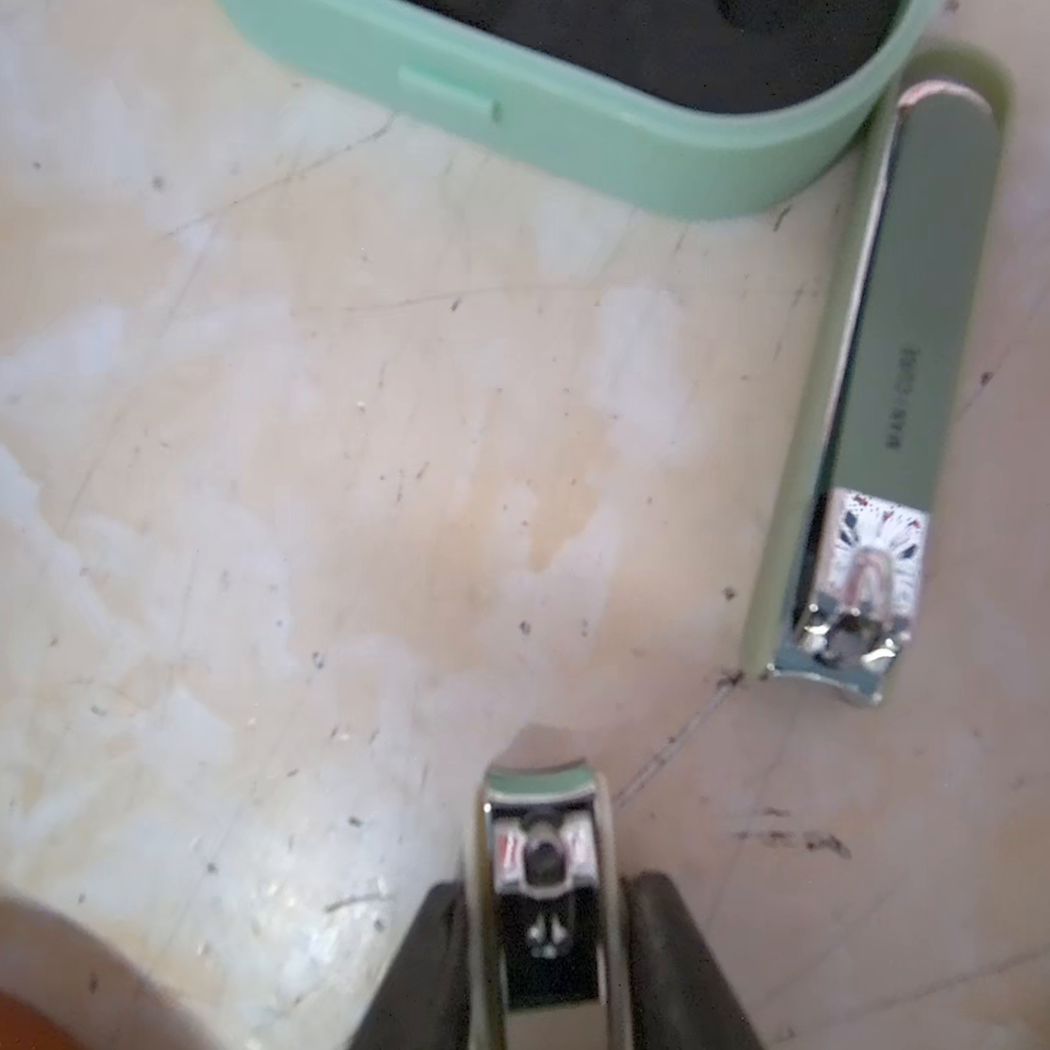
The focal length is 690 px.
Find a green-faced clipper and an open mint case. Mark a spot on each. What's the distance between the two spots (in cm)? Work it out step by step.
Green-faced clipper: pixel (881, 372), depth ≈ 8.8 cm
Open mint case: pixel (576, 105), depth ≈ 8.6 cm
Difference across the image ≈ 5.0 cm
Depth difference = 8.8 - 8.6 = 0.2 cm
Total distance = sqrt(difference across the image^2 + depth difference^2) = sqrt(5.0^2 + 0.2^2) = 5.0 cm
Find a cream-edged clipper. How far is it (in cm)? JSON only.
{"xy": [549, 967], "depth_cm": 8.4}
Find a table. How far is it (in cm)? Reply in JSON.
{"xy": [193, 424], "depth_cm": 10.2}
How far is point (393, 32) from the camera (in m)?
0.086
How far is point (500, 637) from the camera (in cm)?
10.0
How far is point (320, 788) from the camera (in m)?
0.100
